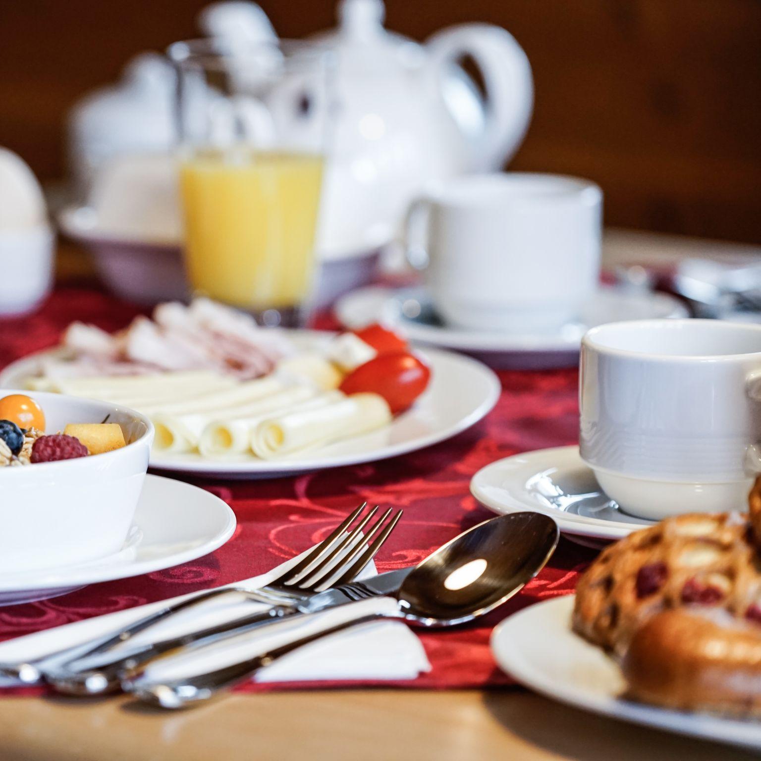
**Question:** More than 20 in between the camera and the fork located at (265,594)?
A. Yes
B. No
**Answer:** A

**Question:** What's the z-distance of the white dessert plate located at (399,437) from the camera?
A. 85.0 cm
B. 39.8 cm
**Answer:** A

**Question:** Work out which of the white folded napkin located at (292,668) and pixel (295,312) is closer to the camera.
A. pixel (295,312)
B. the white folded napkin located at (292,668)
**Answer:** B

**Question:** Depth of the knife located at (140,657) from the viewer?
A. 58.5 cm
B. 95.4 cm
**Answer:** A

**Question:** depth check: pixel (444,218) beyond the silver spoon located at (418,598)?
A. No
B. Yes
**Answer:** B

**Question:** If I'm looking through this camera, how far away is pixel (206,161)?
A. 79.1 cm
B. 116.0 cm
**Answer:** B

